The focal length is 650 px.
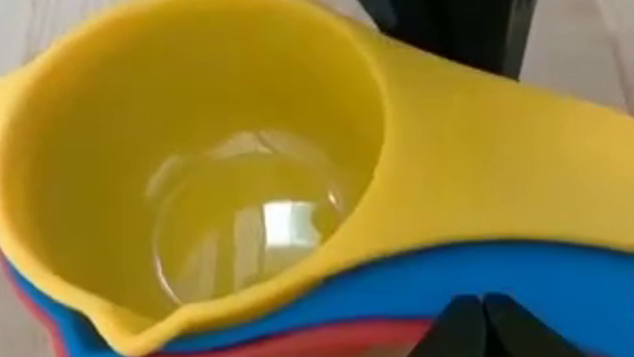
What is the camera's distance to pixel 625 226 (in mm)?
111

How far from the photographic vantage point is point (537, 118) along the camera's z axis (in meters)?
0.122

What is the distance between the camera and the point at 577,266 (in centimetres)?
11.0

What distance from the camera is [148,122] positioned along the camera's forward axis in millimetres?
155

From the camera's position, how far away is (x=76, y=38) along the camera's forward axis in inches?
5.54

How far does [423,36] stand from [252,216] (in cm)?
5.9

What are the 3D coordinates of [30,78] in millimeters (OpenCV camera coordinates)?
(-55, -19, 137)

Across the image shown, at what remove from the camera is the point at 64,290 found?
0.115 m

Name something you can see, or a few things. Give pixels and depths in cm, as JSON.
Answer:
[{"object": "yellow cup", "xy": [212, 156], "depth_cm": 16.2}, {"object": "blue cup", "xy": [557, 288], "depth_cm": 10.8}]

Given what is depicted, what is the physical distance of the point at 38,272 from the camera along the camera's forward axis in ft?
0.388

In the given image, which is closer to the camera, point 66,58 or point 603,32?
point 66,58

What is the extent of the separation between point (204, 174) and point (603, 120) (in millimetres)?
93

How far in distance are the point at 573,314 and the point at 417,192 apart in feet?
0.114

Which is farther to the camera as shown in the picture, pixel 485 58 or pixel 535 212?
pixel 485 58

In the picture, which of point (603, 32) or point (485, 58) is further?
point (603, 32)

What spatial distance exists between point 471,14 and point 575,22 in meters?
0.091

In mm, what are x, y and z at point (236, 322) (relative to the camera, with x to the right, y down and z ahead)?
(-13, 23, 107)

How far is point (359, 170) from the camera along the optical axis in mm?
150
